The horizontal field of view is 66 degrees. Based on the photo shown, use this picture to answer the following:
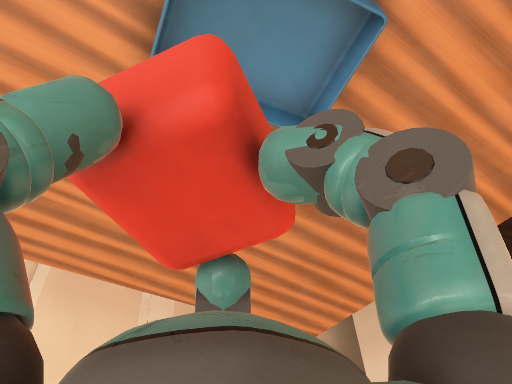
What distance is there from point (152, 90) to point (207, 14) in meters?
0.364

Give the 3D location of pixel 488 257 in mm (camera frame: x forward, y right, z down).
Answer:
(62, 37, 10)

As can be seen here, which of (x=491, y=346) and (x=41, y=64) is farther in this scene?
(x=41, y=64)

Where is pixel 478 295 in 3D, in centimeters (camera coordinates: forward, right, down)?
(5.9, 3.4, 1.6)

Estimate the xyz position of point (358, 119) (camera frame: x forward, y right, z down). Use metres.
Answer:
(0.097, 0.025, -0.018)

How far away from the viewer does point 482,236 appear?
6.5cm

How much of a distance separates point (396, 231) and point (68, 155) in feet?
0.236

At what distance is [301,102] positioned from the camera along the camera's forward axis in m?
0.524

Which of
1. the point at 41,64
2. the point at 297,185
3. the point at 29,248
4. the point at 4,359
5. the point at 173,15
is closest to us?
the point at 4,359

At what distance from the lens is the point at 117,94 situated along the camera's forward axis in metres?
0.125

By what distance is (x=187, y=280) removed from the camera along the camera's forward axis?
82.1cm

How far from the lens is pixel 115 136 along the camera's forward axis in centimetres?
10.2

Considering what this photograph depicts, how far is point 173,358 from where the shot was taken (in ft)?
0.101

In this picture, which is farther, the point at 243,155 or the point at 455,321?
the point at 243,155

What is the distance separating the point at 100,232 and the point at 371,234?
0.693 metres

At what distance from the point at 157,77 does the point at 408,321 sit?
9.8 cm

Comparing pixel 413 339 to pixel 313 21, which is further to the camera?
pixel 313 21

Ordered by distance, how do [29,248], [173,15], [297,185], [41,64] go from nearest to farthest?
1. [297,185]
2. [173,15]
3. [41,64]
4. [29,248]

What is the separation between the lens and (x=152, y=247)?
142mm

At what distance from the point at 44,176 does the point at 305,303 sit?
2.897 feet

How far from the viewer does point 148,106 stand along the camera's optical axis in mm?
111

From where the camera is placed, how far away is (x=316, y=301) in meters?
0.906

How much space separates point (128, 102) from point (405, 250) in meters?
0.089
